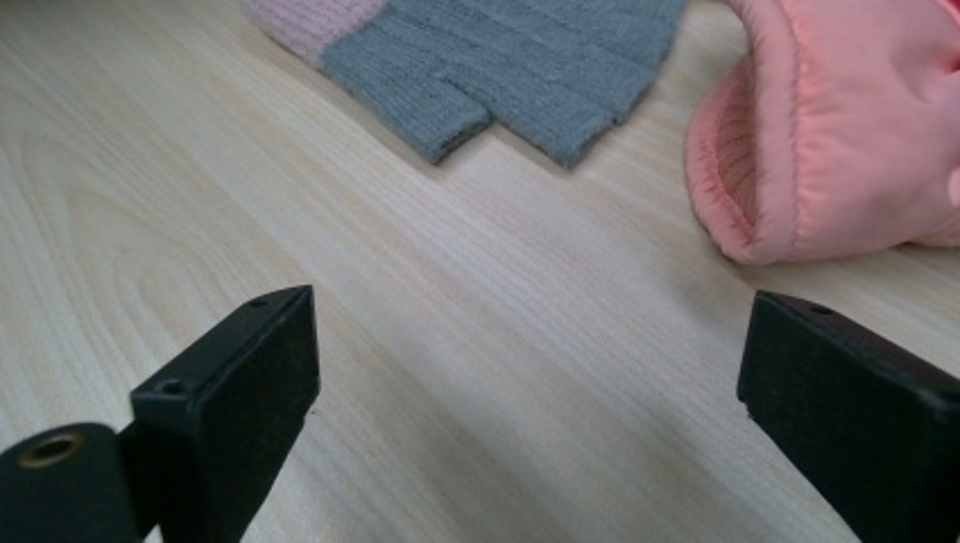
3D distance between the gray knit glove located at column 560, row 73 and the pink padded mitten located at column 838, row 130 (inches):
3.5
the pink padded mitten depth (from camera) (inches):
4.1
